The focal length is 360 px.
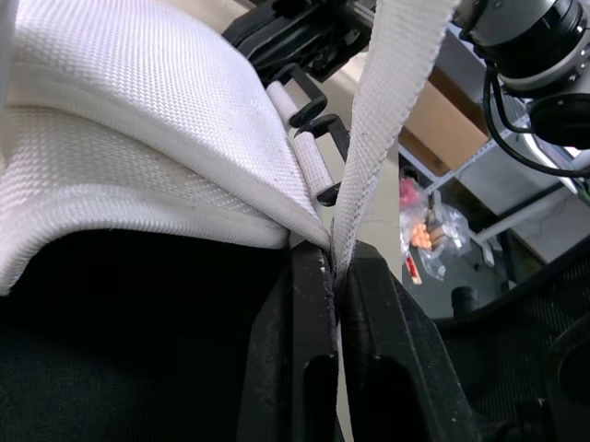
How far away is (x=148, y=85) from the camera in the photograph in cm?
8.1

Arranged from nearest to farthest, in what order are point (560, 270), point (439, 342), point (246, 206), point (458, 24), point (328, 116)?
point (439, 342)
point (246, 206)
point (328, 116)
point (458, 24)
point (560, 270)

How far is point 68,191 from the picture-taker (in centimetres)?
6.3

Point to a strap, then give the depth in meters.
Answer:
(387, 110), 0.061 meters

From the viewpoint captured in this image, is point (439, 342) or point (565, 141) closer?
point (439, 342)

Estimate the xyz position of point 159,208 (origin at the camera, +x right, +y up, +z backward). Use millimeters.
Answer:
(-27, 3, -70)

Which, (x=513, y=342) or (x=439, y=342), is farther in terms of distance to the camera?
(x=513, y=342)

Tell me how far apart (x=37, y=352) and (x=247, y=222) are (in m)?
0.059

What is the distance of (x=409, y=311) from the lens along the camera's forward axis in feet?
0.219

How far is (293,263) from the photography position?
0.075m

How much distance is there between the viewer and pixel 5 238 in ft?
0.204

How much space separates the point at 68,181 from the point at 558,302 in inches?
20.88

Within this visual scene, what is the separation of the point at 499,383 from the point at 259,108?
0.552 meters

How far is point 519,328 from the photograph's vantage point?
0.480 m

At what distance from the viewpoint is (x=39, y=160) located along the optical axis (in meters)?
0.064

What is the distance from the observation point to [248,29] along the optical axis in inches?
6.33

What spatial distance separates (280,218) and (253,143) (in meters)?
0.025

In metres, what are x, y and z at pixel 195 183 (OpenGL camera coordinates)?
(-0.022, 0.008, -0.079)
